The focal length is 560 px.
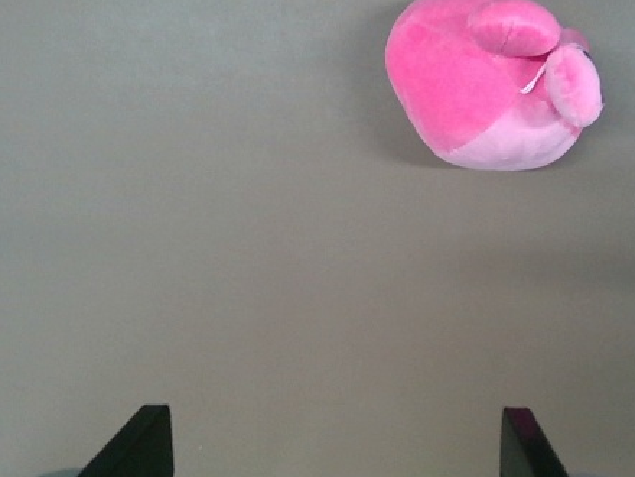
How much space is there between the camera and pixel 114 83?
0.60 meters

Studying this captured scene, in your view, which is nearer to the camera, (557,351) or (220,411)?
(557,351)

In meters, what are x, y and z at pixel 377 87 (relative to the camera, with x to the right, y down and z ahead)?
(0.060, -0.150, 0.550)

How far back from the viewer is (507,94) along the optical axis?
1.308 feet

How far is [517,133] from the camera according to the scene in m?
0.42

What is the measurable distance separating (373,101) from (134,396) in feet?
1.48

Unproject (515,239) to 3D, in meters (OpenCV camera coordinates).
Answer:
(0.206, 0.001, 0.565)

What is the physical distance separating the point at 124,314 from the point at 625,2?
2.035 ft

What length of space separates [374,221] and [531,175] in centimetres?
16.7

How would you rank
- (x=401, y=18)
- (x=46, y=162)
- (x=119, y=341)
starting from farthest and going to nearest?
(x=119, y=341)
(x=46, y=162)
(x=401, y=18)

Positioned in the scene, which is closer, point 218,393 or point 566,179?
point 566,179

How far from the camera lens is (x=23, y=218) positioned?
662 millimetres

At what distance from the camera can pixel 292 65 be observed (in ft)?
1.84

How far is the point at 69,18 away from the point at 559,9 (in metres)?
0.48

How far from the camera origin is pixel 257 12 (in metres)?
0.55

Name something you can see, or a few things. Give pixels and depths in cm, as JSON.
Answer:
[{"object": "pink toy", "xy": [492, 77], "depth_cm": 39.7}]

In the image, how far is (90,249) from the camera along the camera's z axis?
65.7 centimetres

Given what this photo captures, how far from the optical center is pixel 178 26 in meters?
0.57
